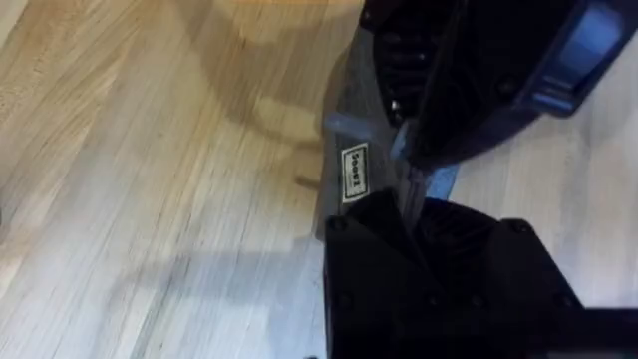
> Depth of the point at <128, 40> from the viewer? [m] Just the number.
0.294
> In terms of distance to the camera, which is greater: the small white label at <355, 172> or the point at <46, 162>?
point at <46, 162>
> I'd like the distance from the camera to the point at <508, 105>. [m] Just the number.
0.107
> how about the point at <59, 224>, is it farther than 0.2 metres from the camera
Yes.
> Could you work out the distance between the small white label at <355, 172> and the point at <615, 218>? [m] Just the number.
0.232
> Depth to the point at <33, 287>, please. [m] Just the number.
0.243
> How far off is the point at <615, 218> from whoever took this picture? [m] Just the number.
0.293
